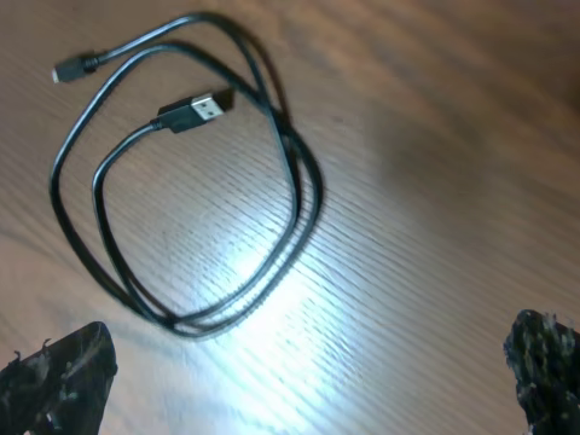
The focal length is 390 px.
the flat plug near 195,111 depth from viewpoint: 19.9 centimeters
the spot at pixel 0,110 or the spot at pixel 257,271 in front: the spot at pixel 257,271
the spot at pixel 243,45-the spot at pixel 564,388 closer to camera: the spot at pixel 564,388
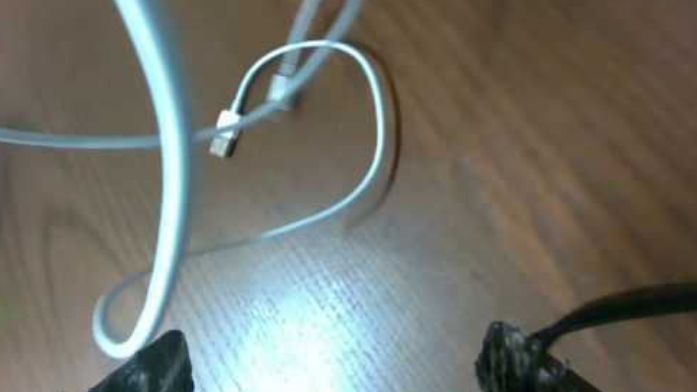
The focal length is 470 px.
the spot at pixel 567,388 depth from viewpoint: 7.1 centimeters
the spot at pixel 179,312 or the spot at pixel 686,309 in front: the spot at pixel 686,309
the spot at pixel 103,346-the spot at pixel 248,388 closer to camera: the spot at pixel 248,388
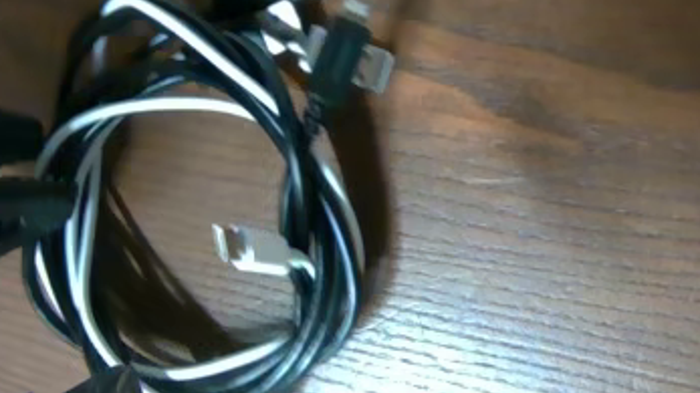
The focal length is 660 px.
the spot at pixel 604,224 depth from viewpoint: 17.1 centimeters
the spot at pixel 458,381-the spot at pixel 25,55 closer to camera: the spot at pixel 458,381
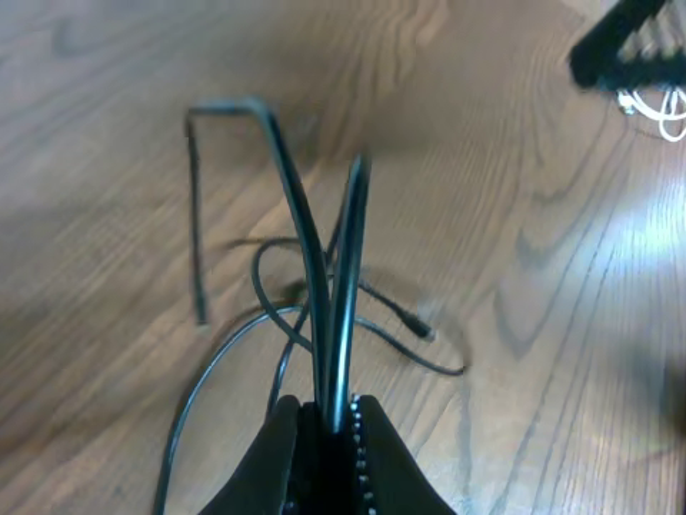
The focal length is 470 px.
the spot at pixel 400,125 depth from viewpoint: 47.4 centimeters
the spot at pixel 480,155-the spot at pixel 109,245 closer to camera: the spot at pixel 109,245
